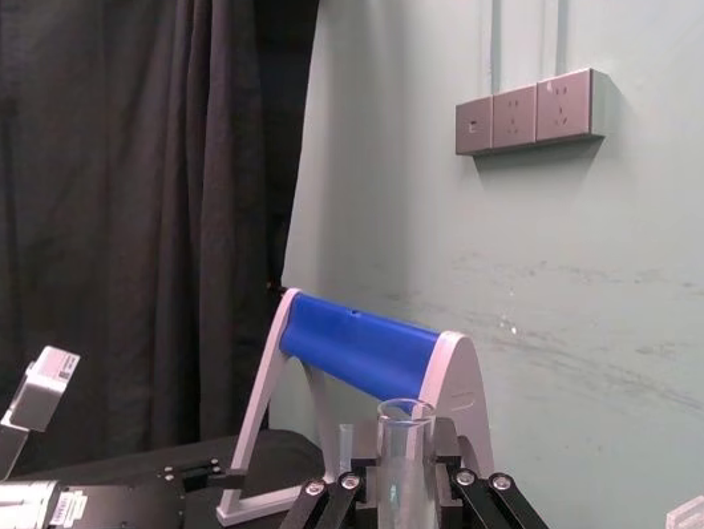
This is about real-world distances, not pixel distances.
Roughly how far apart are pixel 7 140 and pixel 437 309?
3.129 feet

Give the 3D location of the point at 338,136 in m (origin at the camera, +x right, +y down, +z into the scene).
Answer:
(-0.034, -0.324, 1.314)

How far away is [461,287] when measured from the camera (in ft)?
3.087

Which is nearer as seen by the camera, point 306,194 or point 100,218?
point 100,218

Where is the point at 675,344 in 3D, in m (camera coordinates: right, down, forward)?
(0.393, 0.098, 0.619)

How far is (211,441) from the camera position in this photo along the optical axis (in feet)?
2.758

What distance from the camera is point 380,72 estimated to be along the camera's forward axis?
1152 millimetres

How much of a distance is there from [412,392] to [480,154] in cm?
56.2

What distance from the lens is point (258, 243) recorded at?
40.30 inches

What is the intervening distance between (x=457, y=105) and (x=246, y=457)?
638 millimetres

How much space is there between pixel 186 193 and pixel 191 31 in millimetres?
337

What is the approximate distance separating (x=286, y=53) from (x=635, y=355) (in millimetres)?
1017

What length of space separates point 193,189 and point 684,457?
3.052 ft

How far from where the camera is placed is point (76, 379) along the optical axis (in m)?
1.199

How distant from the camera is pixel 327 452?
0.692 meters

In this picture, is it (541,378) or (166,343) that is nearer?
(541,378)

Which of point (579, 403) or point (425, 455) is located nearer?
point (425, 455)

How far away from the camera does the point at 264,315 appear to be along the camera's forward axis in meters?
1.033

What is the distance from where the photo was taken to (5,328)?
1141 mm

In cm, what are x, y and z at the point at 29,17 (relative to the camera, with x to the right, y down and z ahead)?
(-67.0, -51.4, 109.3)

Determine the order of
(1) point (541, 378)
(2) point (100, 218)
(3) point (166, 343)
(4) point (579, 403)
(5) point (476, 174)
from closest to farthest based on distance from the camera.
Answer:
(4) point (579, 403)
(1) point (541, 378)
(5) point (476, 174)
(3) point (166, 343)
(2) point (100, 218)

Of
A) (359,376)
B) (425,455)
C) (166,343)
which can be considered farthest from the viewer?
(166,343)

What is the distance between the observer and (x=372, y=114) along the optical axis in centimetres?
118.1
